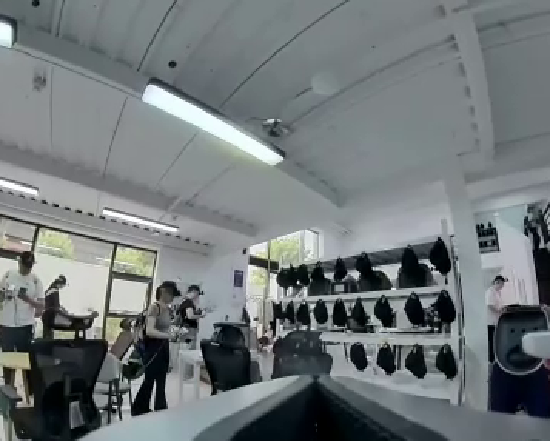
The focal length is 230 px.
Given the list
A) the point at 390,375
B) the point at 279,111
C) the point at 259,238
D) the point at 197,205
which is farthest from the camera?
the point at 259,238

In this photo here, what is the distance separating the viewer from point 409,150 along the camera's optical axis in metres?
2.15

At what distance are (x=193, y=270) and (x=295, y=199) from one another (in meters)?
2.87

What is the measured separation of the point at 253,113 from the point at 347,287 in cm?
187.7

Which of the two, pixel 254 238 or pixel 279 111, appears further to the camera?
pixel 254 238

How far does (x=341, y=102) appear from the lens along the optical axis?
179.0 cm

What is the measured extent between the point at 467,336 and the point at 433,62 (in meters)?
2.22

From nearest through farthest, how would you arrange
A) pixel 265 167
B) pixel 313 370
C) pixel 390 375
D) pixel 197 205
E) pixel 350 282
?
pixel 313 370
pixel 390 375
pixel 350 282
pixel 265 167
pixel 197 205

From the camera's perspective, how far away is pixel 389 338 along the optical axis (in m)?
1.59

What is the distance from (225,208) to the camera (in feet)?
12.30

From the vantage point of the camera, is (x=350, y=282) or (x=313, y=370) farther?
(x=350, y=282)

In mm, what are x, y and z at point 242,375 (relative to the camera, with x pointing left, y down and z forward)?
(244, 1015, 1337)

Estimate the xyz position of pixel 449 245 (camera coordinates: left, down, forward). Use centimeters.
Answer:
(-134.3, 15.7, 149.8)

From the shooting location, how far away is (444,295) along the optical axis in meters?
1.37

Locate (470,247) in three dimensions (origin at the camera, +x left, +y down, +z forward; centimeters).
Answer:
(-180.0, 18.9, 169.9)

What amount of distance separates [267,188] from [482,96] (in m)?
2.50

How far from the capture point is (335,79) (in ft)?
4.49

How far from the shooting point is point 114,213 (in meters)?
3.08

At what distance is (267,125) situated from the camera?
5.477ft

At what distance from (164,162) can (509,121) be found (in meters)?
3.58

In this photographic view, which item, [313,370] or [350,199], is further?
[350,199]

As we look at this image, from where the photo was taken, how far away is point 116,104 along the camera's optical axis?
185.5 cm

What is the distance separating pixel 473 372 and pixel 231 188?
3.40m
